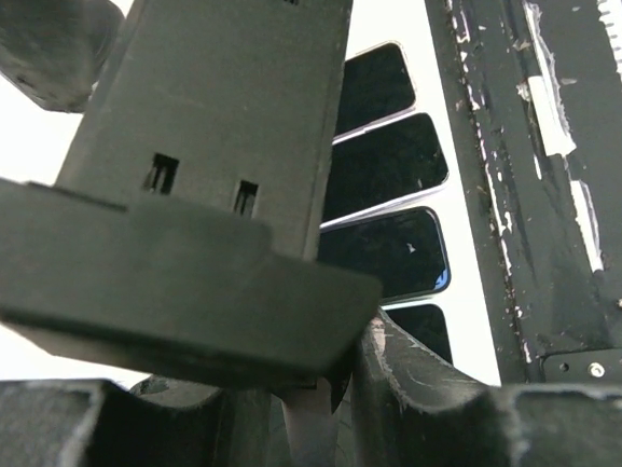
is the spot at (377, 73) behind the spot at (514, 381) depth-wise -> Yes
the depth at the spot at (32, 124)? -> 60.1 centimeters
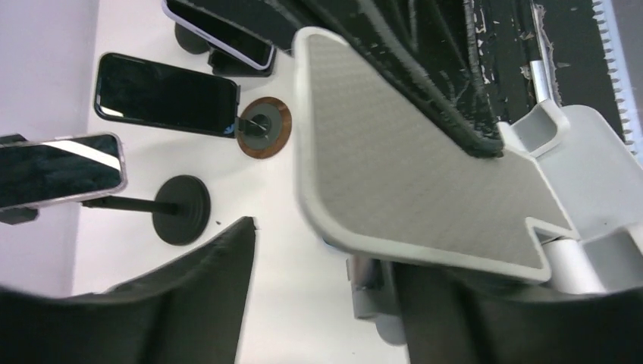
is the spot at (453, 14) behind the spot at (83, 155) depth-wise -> No
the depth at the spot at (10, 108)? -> 56.0 centimeters
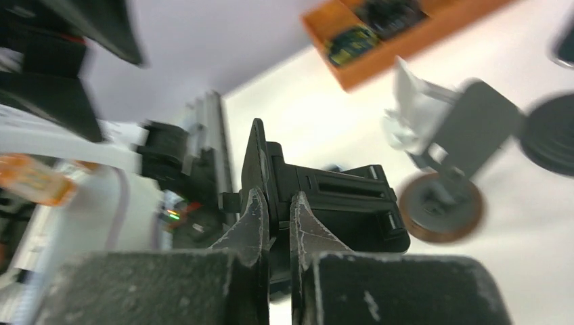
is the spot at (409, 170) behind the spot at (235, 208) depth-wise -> Yes
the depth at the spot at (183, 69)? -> 69.9 centimeters
